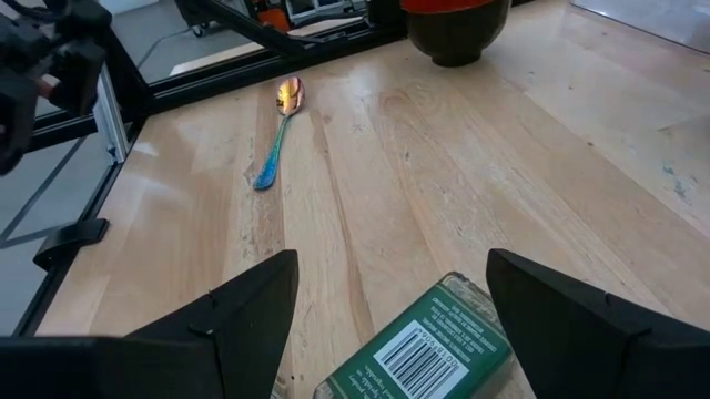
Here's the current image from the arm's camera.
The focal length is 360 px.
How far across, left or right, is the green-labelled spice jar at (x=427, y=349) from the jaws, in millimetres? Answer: right: 17 mm
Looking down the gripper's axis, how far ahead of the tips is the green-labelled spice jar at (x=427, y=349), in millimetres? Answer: approx. 14 mm
